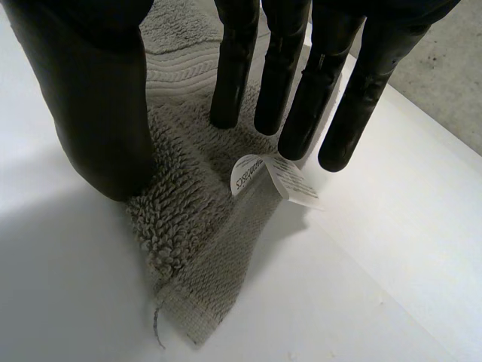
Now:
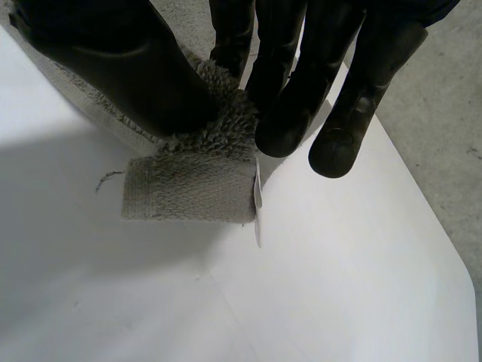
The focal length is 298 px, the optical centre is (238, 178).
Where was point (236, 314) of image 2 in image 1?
[439, 342]
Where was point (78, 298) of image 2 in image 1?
[286, 348]
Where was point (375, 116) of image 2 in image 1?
[426, 114]
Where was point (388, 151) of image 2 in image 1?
[457, 143]
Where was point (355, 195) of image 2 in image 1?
[460, 189]
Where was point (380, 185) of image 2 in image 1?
[473, 176]
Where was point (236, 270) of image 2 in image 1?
[409, 287]
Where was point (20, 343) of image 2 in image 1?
out of view
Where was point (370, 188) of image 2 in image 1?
[466, 180]
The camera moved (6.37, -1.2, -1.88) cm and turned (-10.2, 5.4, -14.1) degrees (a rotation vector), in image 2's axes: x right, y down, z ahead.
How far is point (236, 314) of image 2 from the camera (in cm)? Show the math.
Match in image 1: (439, 342)
Lens distortion: small
Corrected for the turn = (439, 342) rotated by (10.2, -5.4, 14.1) degrees = (353, 307)
Shift in x = 353 - 236 = 117 px
Pixels from centre = 353 - 238 = 115 px
Depth = (focal length * move right - pixels from centre * move ahead) / shift = (298 * 6.37 - 115 * (-1.88)) / 117 = (1898.26 - (-216.2)) / 117 = 2114.46 / 117 = 18.1 cm
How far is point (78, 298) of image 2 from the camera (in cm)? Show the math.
Match in image 1: (286, 348)
Lens distortion: small
Corrected for the turn = (286, 348) rotated by (10.2, -5.4, 14.1) degrees = (222, 286)
Shift in x = 222 - 78 = 144 px
Pixels from centre = 222 - 238 = -16 px
Depth = (focal length * move right - pixels from centre * move ahead) / shift = (298 * 6.37 - (-16) * (-1.88)) / 144 = (1898.26 - 30.08) / 144 = 1868.18 / 144 = 13.0 cm
